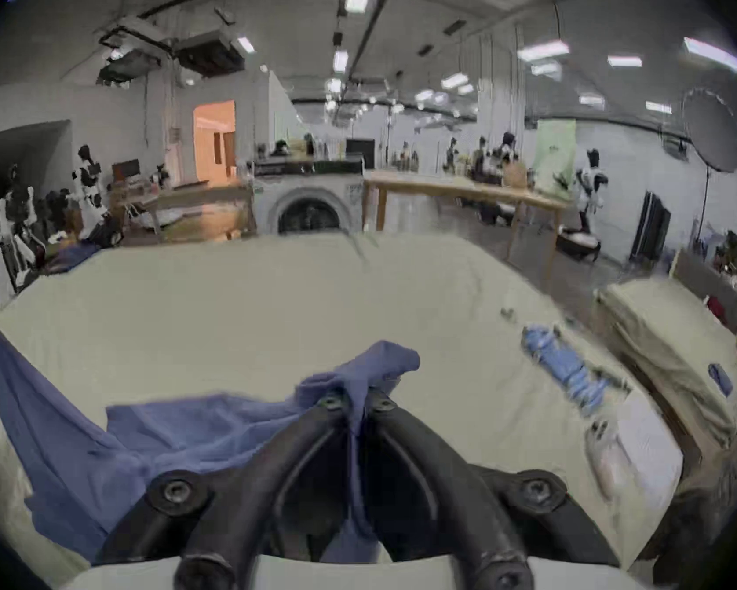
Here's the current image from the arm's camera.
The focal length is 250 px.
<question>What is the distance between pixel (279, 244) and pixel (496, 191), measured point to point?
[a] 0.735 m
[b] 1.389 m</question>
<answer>[b]</answer>
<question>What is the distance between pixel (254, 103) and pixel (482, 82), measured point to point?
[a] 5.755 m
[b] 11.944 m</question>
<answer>[a]</answer>
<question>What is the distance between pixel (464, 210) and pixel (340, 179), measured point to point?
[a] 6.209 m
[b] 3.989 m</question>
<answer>[b]</answer>
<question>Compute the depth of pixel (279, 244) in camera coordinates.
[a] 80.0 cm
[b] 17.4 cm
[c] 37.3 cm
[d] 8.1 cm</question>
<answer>[a]</answer>
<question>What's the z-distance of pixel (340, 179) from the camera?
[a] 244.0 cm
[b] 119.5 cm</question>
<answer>[b]</answer>
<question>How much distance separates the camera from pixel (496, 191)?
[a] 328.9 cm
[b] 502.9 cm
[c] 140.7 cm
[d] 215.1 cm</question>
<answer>[c]</answer>
